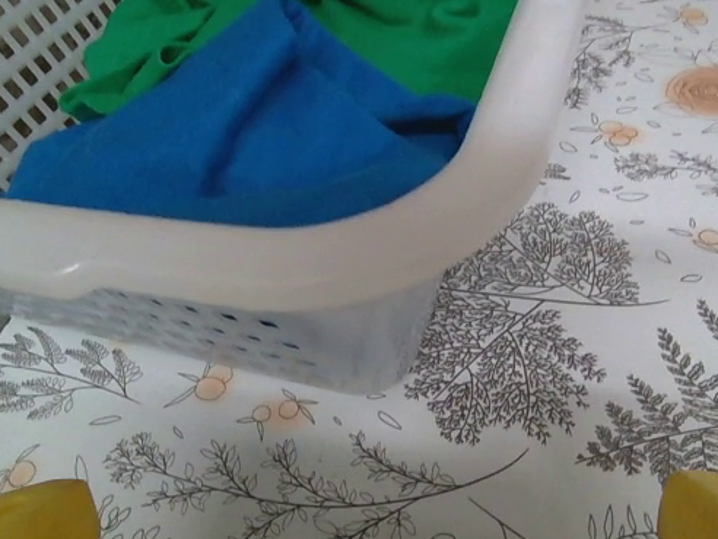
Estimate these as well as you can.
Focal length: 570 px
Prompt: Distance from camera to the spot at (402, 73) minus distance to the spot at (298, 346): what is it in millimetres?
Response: 40 mm behind.

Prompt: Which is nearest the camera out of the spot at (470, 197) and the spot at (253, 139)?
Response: the spot at (470, 197)

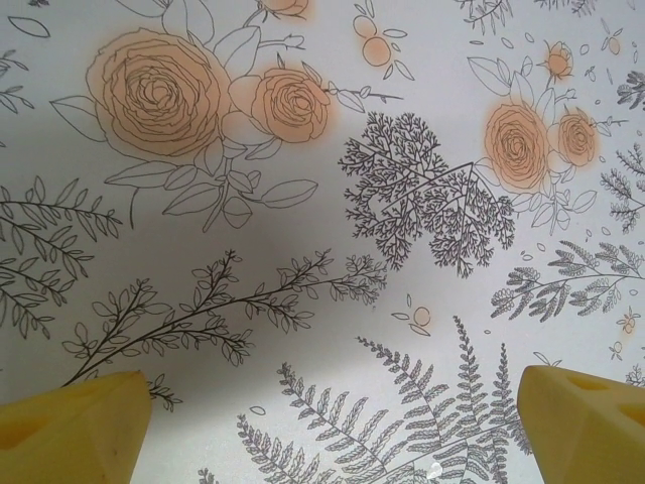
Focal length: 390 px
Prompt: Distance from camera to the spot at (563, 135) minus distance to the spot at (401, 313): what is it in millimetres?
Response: 42 mm behind.

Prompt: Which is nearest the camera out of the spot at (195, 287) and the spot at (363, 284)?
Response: the spot at (195, 287)

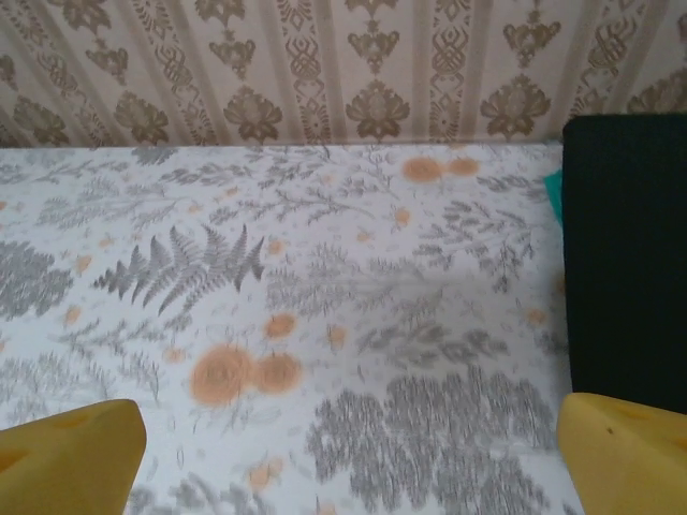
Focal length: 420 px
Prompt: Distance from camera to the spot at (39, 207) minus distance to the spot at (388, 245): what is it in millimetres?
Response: 86 mm behind.

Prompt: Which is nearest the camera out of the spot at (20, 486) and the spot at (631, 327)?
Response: the spot at (20, 486)

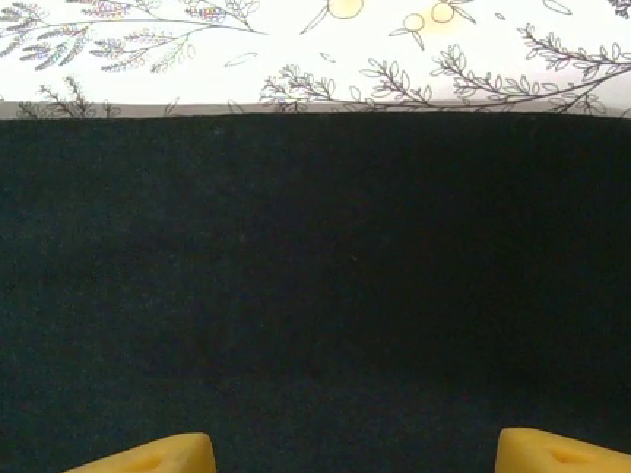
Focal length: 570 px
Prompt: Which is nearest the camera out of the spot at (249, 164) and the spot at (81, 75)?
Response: the spot at (249, 164)

